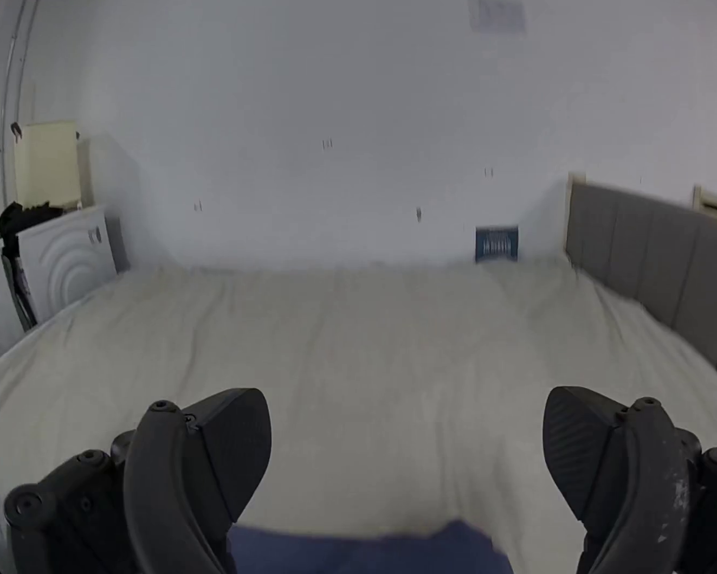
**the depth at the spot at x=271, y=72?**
100.1 cm.

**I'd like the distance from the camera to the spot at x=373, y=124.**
102.9 cm.

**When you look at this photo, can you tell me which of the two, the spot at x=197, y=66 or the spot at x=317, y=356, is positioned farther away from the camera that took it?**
The spot at x=197, y=66.

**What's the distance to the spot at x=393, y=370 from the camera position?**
57.9 cm.

